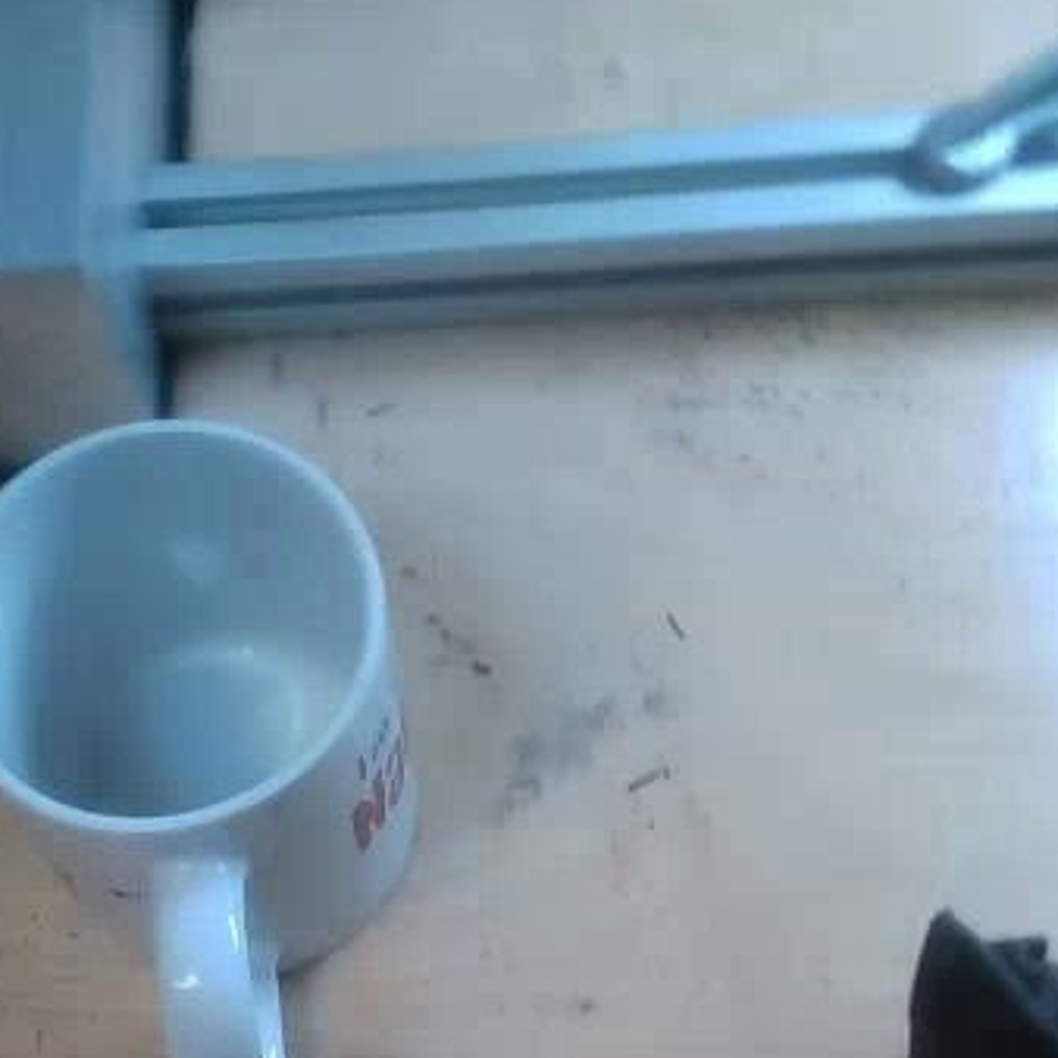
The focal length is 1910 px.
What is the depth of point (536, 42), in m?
0.495
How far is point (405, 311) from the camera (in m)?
0.464
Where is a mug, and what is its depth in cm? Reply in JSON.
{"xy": [161, 615], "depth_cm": 40.1}
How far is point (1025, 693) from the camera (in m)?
0.409
